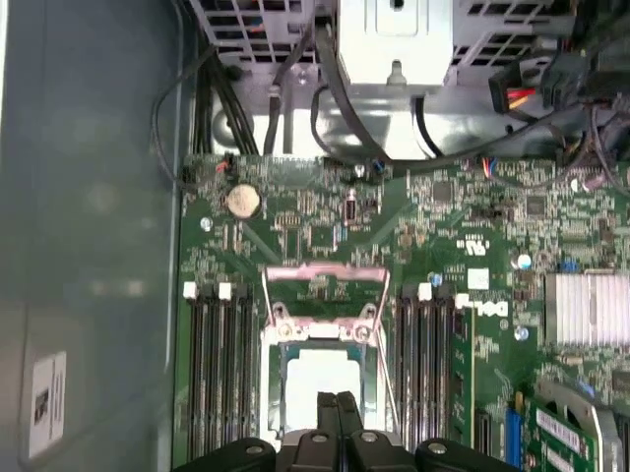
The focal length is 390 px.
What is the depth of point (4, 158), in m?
0.11
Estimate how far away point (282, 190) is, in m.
0.24
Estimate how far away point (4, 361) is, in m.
0.11
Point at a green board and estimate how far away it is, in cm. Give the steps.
Position in the image: (449, 226)
Endpoints: (400, 432), (407, 176)
Apparent size = sqrt((407 - 400)^2 + (432 - 176)^2) = 256 px
True size: about 15.6 cm
Depth = focal length * true size / apparent size = 390 * 15.6 / 256 = 23.8 cm
